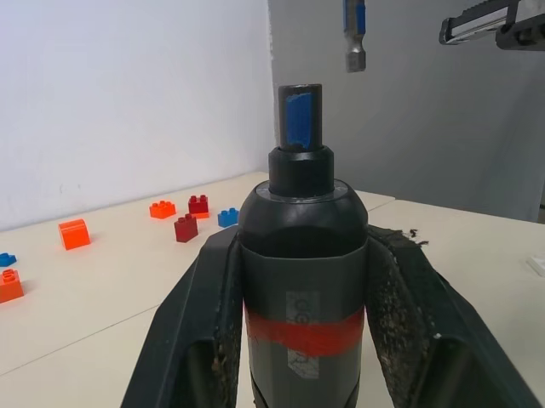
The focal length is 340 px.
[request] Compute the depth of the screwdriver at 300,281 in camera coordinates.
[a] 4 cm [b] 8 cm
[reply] b
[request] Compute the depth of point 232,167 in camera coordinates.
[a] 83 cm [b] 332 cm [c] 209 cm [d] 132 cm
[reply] a
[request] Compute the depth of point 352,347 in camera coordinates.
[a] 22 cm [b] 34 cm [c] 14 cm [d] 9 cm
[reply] d
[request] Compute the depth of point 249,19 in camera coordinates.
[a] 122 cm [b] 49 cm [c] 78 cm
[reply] c
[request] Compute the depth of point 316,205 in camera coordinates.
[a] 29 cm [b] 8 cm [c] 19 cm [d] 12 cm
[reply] b
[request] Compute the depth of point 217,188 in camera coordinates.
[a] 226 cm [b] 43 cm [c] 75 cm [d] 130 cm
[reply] c
